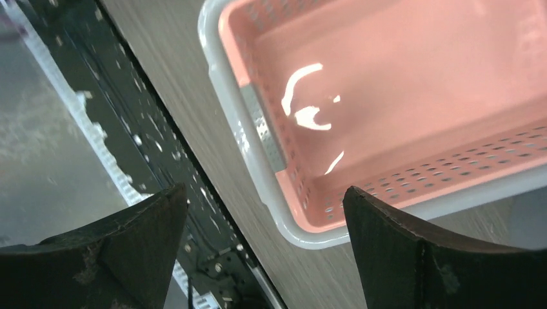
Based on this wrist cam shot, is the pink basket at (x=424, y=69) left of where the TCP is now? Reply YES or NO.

NO

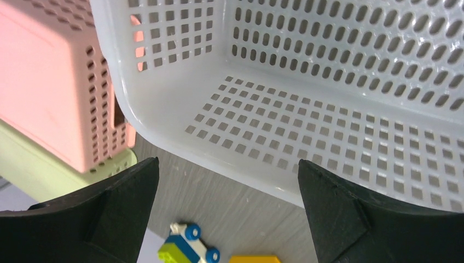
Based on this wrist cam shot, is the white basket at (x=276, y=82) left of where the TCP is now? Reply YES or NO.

NO

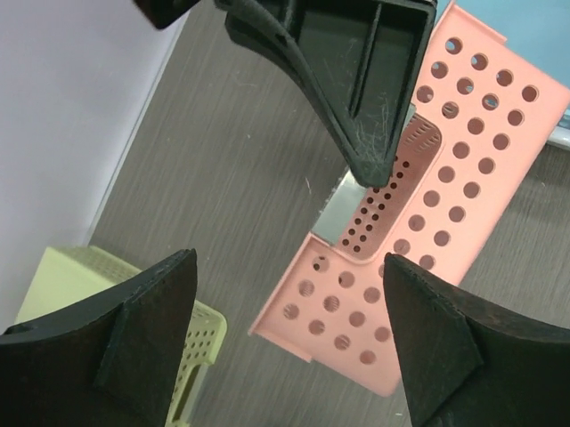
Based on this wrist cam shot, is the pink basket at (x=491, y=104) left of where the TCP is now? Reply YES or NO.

NO

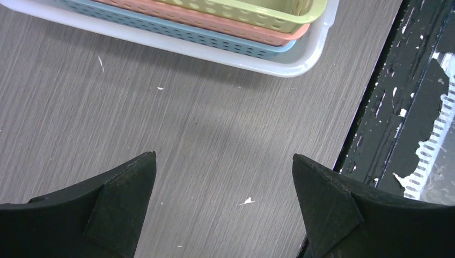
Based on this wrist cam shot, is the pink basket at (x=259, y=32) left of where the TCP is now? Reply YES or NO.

NO

